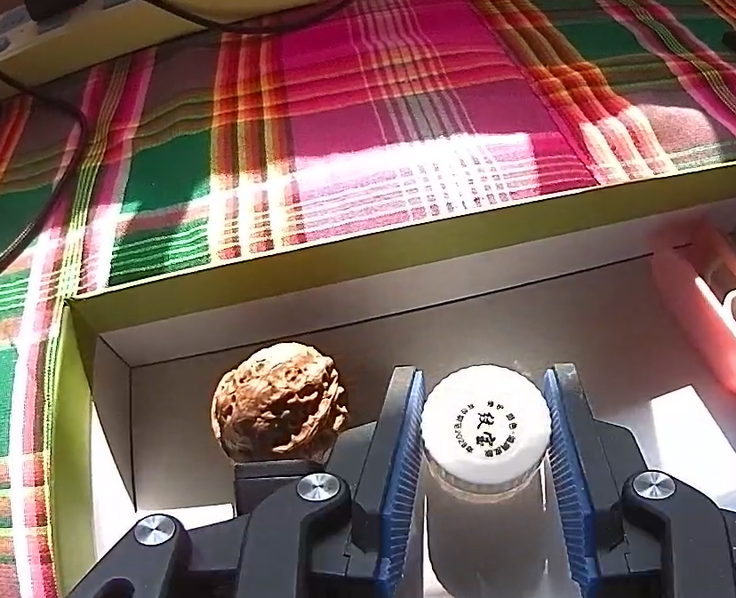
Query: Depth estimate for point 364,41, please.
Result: I'd estimate 22.7 centimetres.
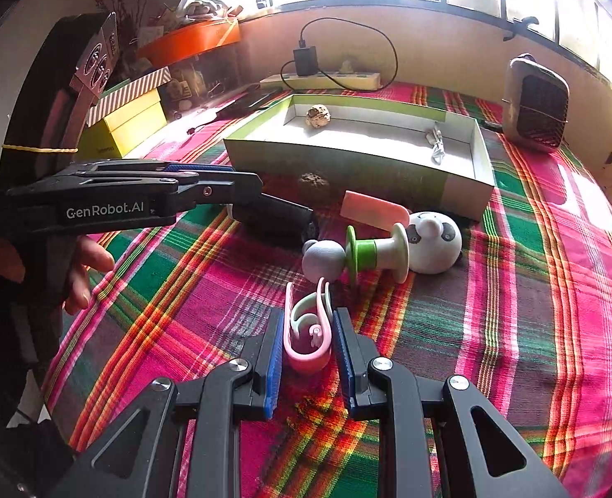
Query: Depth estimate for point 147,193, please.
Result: I'd estimate 8.2 centimetres.
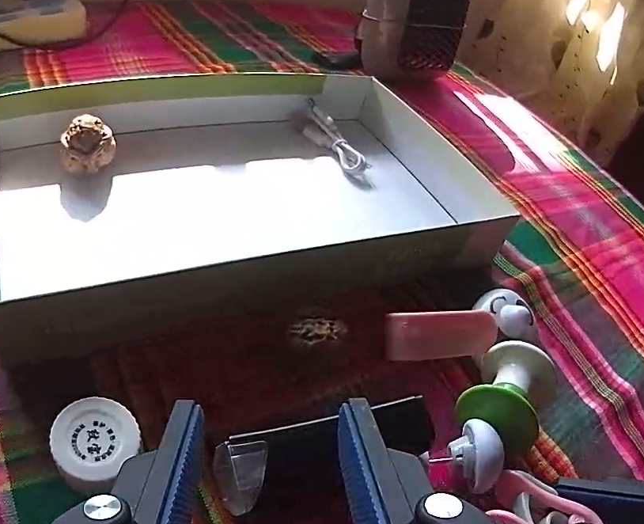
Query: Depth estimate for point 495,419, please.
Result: I'd estimate 15.7 centimetres.
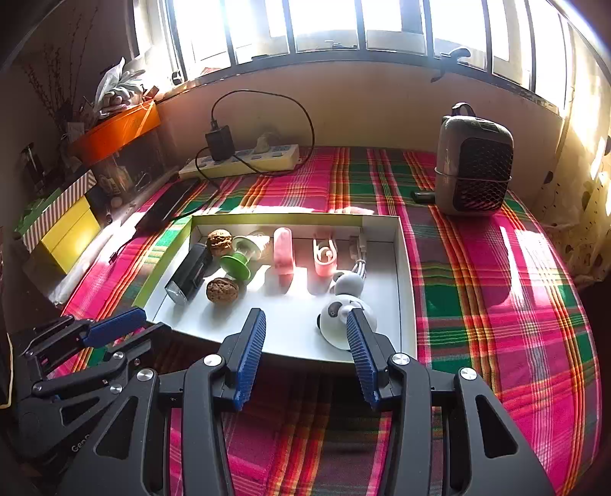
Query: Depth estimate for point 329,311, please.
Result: I'd estimate 17.6 centimetres.
